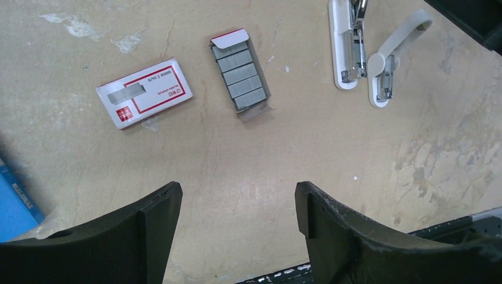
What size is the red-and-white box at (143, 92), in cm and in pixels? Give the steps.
True size ≈ 6.7 cm
Edges: (107, 109), (183, 75)
Size in the image = sqrt((183 - 107)^2 + (109 - 75)^2) = 83 px
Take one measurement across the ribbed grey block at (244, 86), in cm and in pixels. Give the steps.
True size ≈ 3.4 cm
Edges: (230, 92), (260, 80)
Size in the image = sqrt((260 - 230)^2 + (92 - 80)^2) = 32 px
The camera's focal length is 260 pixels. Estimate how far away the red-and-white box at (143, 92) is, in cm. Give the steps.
Distance from the camera = focal length * true size / size in the image = 260 * 6.7 / 83 = 21.0 cm
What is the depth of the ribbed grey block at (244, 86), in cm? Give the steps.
Distance from the camera = focal length * true size / size in the image = 260 * 3.4 / 32 = 27.6 cm
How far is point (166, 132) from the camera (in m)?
0.24
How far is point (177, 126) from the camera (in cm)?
24.0
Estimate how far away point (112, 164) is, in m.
0.22
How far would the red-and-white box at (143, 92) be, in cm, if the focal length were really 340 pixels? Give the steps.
Distance from the camera = focal length * true size / size in the image = 340 * 6.7 / 83 = 27.4 cm
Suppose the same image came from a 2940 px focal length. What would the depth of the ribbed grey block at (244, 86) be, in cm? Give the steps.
Distance from the camera = focal length * true size / size in the image = 2940 * 3.4 / 32 = 312.4 cm
